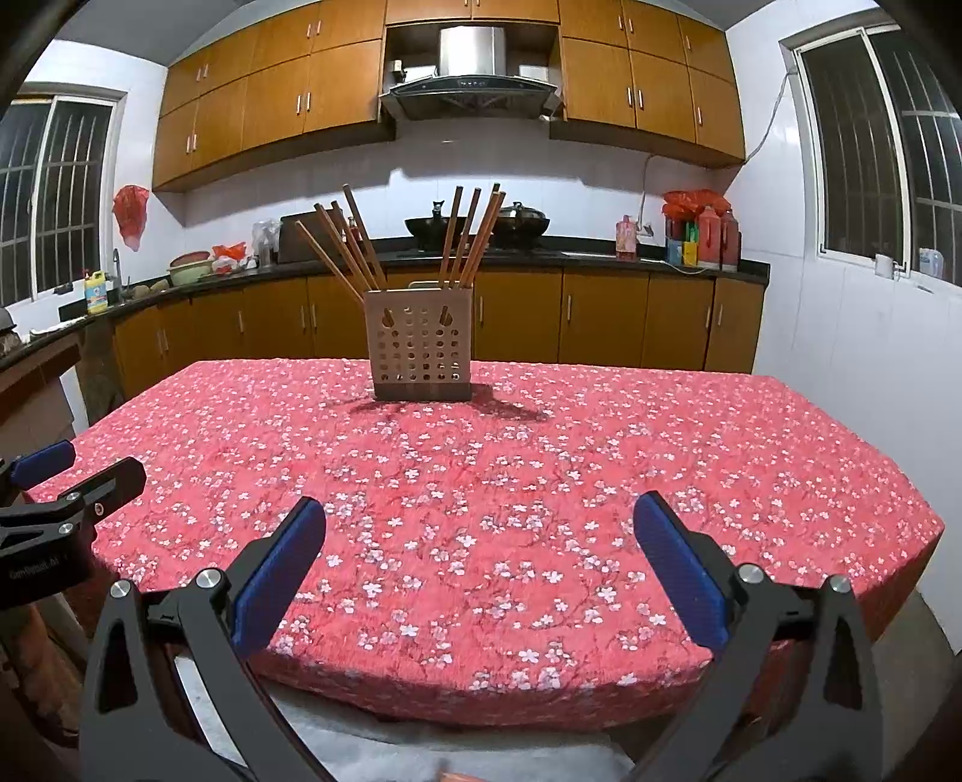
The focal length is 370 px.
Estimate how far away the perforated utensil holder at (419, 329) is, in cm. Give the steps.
Actual span ≈ 12.7 cm
Edge pixels: (367, 341), (471, 341)
Apparent span = 471 − 367 = 104 px
Depth = focal length × actual span ÷ apparent span = 370 × 12.7 ÷ 104 = 45.2 cm
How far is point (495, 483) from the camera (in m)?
0.31
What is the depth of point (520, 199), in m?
1.87
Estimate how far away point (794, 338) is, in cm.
130.5
